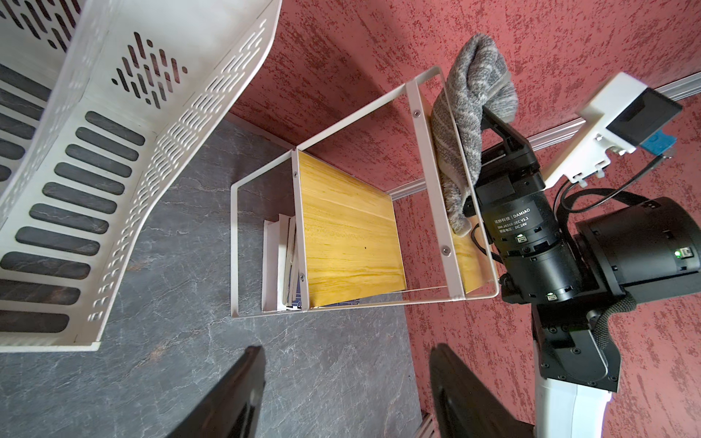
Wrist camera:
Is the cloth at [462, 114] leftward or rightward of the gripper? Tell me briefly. Looks like right.
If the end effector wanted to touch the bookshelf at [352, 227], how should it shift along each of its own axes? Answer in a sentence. Shift 9 mm right, 109 mm down and 294 mm forward.
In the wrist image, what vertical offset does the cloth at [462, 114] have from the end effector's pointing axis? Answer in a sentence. That's 66 mm up, gripper frame.
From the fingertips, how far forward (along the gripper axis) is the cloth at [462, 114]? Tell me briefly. 172 mm along the approach axis.
